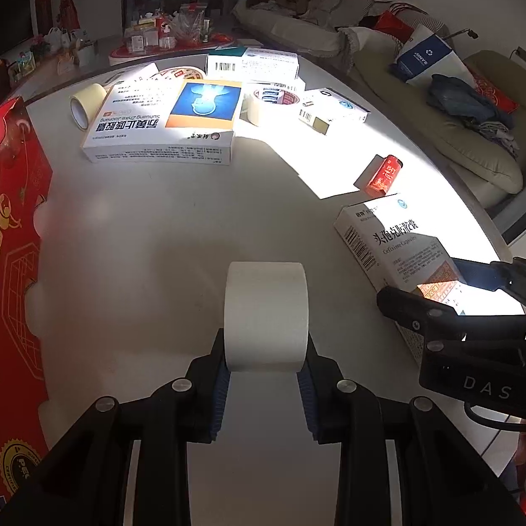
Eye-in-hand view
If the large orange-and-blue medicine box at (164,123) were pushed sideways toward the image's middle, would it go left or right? Right.
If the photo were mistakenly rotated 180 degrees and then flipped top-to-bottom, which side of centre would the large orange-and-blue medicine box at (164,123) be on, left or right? Right.
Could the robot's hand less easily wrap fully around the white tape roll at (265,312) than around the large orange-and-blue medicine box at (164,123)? No.
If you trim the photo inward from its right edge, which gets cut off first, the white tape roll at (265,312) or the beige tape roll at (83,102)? The white tape roll.
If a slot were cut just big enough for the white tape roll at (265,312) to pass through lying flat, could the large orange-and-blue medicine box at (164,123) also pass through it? No.
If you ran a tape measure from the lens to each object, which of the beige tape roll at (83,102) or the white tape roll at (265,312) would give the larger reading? The beige tape roll.
